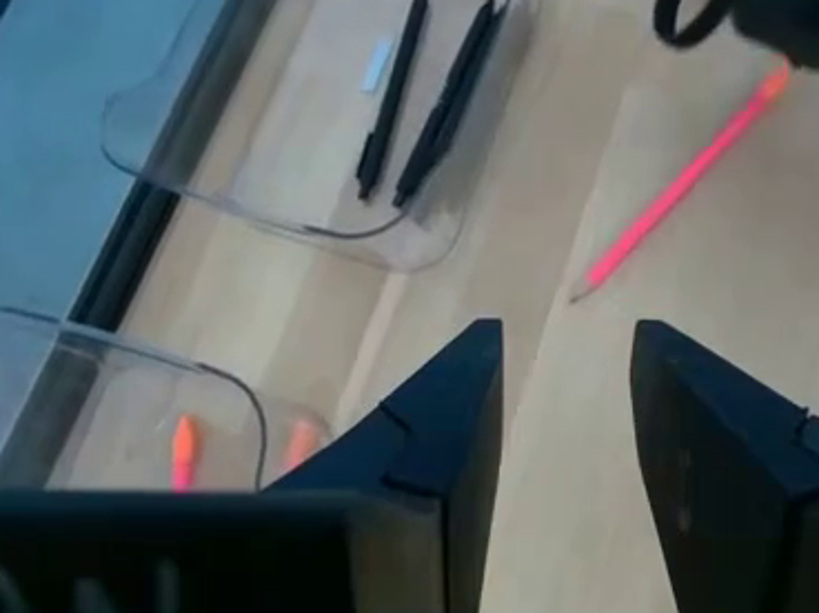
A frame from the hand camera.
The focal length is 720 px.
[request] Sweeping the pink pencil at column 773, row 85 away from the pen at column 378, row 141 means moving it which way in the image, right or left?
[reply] right
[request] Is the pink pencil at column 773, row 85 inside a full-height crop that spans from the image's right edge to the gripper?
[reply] yes
